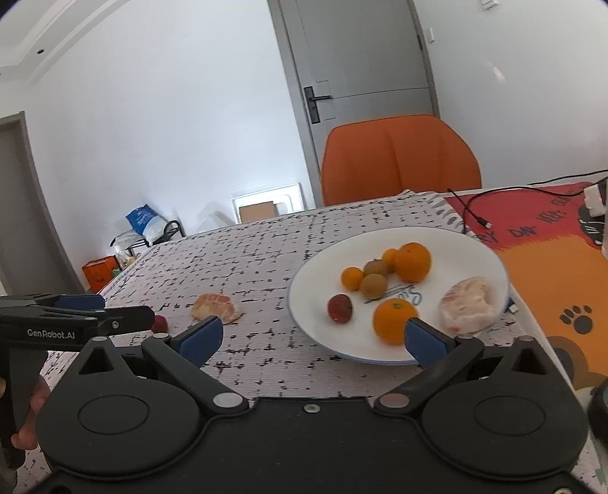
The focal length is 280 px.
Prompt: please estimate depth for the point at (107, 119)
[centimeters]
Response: 158.7 cm

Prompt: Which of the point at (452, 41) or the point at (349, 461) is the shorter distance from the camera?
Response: The point at (349, 461)

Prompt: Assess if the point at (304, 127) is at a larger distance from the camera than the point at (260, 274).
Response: Yes

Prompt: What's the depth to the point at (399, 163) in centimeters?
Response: 79.7 cm

